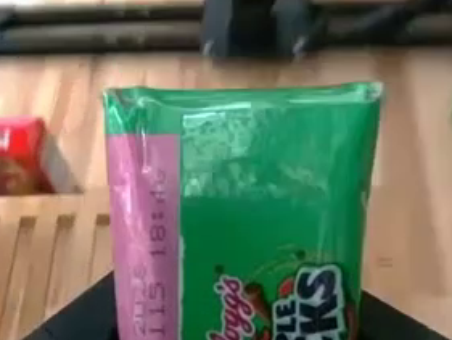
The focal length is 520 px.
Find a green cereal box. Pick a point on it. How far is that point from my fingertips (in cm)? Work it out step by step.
Where the fingertips would meet: pixel (225, 287), depth ≈ 11.0 cm
Green cereal box: pixel (246, 273), depth ≈ 6.6 cm
Forward = object depth - fingertip depth = 6.6 - 11.0 = -4.4 cm
Right of the fingertips ≈ -0.1 cm
Down from the fingertips ≈ -0.9 cm
Straight-line distance = √(forward² + right² + down²) = √((-4.4)² + (-0.1)² + (-0.9)²) = 4.5 cm
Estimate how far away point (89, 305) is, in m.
0.080
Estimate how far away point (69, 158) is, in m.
0.589
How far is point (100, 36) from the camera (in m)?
0.662
